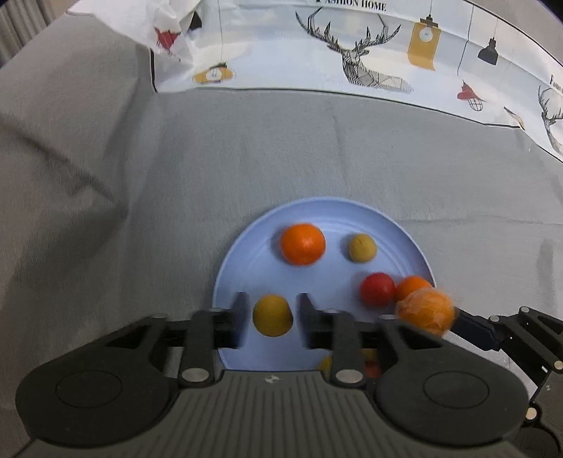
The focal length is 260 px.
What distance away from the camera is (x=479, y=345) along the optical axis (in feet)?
0.386

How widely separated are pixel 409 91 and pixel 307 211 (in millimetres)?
314

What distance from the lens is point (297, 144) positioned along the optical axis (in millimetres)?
286

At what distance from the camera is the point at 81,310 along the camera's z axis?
0.552ft

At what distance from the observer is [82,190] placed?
0.165 metres

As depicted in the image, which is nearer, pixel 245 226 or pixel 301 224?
pixel 301 224

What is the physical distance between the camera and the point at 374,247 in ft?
0.720

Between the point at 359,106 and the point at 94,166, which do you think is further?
the point at 359,106

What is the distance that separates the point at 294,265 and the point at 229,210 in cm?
8.3

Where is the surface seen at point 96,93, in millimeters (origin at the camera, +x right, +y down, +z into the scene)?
(-161, -129, 170)

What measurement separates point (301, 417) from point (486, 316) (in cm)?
28.1

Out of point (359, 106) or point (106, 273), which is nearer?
point (106, 273)

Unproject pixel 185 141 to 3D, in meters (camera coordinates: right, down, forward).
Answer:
(-0.105, -0.111, 0.282)

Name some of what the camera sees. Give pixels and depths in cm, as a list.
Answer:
- small yellow-green fruit (362,247): 21.8 cm
- red tomato (377,289): 19.8 cm
- yellow fruit (272,315): 12.7 cm
- printed deer sheet (352,53): 36.1 cm
- orange (303,244): 20.3 cm
- pale blue plate (246,254): 21.3 cm

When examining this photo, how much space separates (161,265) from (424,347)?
0.712 ft

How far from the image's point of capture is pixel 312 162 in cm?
27.7

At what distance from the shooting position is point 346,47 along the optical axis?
1.197 ft

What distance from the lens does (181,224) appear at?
0.241m
